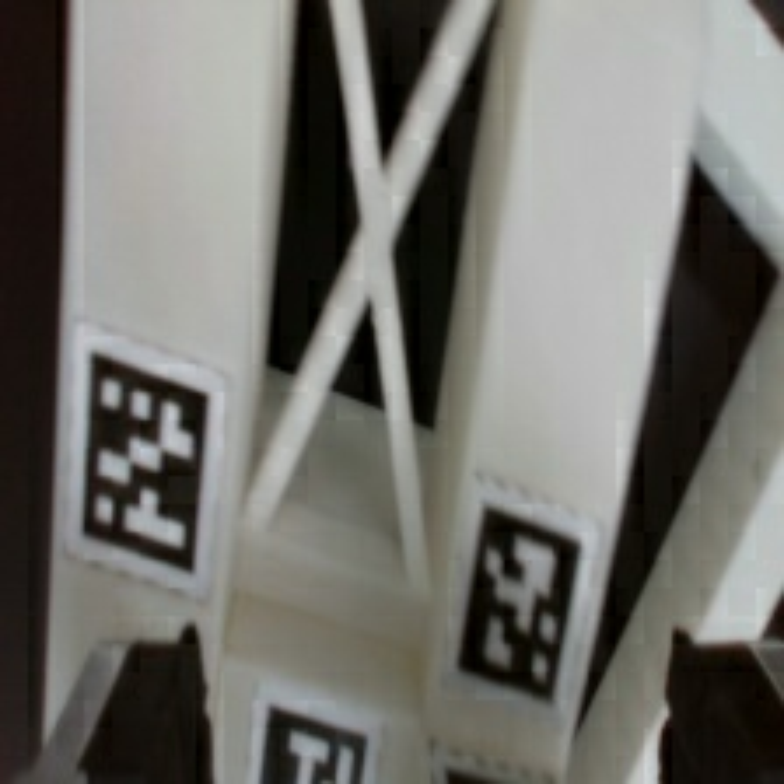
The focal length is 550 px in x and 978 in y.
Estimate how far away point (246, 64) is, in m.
0.087
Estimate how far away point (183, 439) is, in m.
0.097
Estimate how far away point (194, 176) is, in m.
0.089
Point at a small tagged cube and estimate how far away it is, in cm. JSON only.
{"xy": [145, 432], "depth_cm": 9.6}
